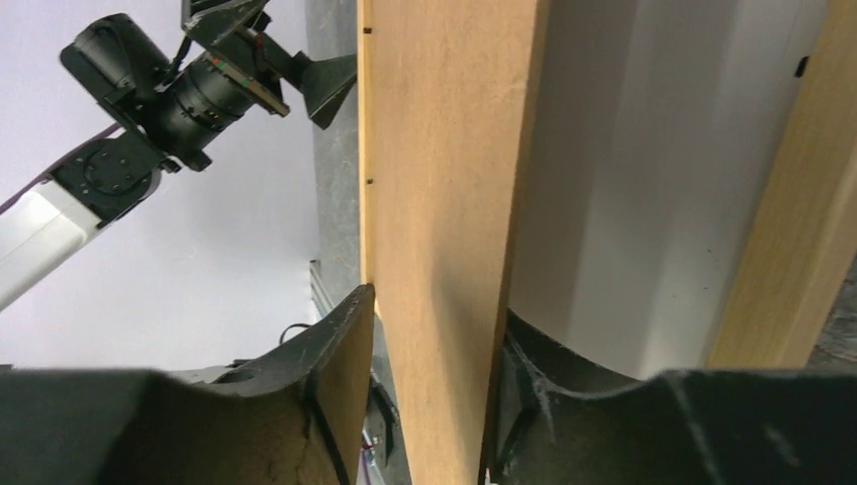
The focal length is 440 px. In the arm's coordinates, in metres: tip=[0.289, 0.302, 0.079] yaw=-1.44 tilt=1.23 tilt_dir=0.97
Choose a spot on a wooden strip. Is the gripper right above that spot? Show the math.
Wooden strip: at (801, 245)
Going straight down, the gripper lands at: (577, 269)
Gap right in the image ≈ 0.078 m
Gap up in the image ≈ 0.025 m
Image right, in the arm's axes = (cos(yaw), sin(yaw)) = (cos(-1.44), sin(-1.44)) = (0.130, -0.991)
Image up, in the arm's axes = (-sin(yaw), cos(yaw)) = (0.991, 0.130)
Move = gap right × image right + gap up × image up = 0.078 × (0.130, -0.991) + 0.025 × (0.991, 0.130) = (0.035, -0.074) m
Goal = tip + move = (0.289, 0.302) + (0.035, -0.074) = (0.324, 0.228) m
Distance to move = √(0.035² + (-0.074)²) = 0.082 m
Lined up (within 0.02 m)? 0.082 ≥ 0.02, so no
